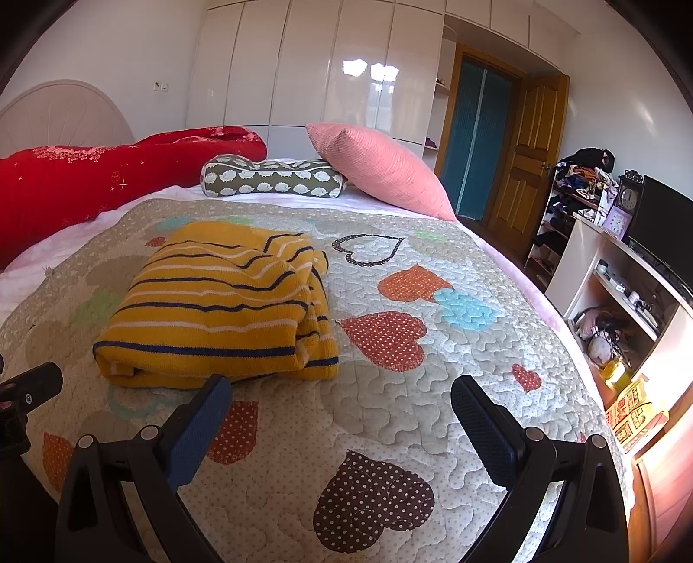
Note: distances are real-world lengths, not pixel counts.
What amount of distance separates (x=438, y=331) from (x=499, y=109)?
343.3 cm

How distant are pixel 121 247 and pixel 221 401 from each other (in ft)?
1.52

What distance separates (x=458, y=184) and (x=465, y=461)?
327.7cm

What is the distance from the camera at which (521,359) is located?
260 millimetres

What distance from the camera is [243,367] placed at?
6.57 inches

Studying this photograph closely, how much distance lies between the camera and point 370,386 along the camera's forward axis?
215 mm

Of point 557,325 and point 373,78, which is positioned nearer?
point 557,325

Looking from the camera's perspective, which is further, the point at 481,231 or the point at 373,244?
the point at 481,231

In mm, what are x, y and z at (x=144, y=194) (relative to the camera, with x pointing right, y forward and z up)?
(-579, 577, 305)

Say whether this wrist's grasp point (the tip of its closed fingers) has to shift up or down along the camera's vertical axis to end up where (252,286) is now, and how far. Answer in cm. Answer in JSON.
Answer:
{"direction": "up", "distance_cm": 4.8}

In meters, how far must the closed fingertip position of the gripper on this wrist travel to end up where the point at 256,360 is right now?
0.07

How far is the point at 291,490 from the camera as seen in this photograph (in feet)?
0.43

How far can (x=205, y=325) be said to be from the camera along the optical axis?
176 millimetres

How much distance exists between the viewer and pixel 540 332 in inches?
11.91

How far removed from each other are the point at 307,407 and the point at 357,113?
219.0cm

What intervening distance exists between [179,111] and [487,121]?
10.665 feet

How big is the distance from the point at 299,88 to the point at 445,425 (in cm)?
230.7

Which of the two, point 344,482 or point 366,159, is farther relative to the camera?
point 366,159

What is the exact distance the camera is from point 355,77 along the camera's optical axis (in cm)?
154.6

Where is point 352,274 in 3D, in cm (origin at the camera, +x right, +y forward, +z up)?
(1.6, 37.3, 3.4)

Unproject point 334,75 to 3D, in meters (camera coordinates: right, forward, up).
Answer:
(-0.058, 1.539, 1.745)

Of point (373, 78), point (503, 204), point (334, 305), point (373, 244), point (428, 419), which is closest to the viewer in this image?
point (428, 419)

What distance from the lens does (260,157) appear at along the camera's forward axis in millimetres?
1245

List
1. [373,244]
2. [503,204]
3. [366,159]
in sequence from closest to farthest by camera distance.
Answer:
1. [373,244]
2. [366,159]
3. [503,204]

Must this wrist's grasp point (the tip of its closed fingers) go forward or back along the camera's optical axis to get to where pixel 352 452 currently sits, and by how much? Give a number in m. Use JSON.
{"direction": "forward", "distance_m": 0.033}

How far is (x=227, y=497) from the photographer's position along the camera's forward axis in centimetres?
11.9

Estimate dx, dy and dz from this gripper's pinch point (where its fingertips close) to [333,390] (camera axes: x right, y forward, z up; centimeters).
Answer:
(-0.8, 7.8, -3.8)
